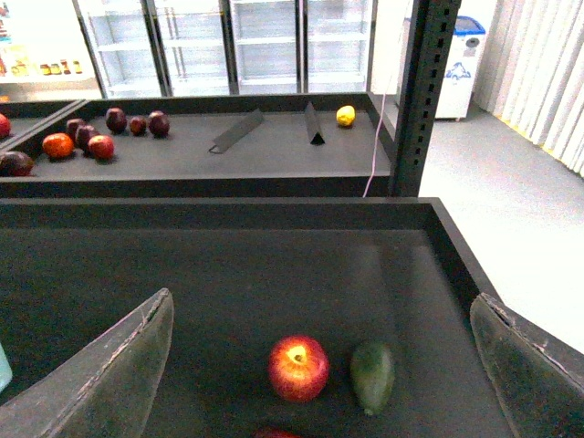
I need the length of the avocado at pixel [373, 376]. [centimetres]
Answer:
Estimated 9.5 cm.
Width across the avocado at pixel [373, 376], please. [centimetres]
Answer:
Close to 5.6 cm.
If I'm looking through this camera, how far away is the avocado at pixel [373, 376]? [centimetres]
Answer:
Depth: 46.7 cm.
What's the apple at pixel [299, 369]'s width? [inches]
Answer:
I'd say 3.1 in.
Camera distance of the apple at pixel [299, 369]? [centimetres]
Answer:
Somewhere near 45.5 cm.
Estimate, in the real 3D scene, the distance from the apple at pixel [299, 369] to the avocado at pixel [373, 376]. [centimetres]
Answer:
It comes to 9.7 cm.
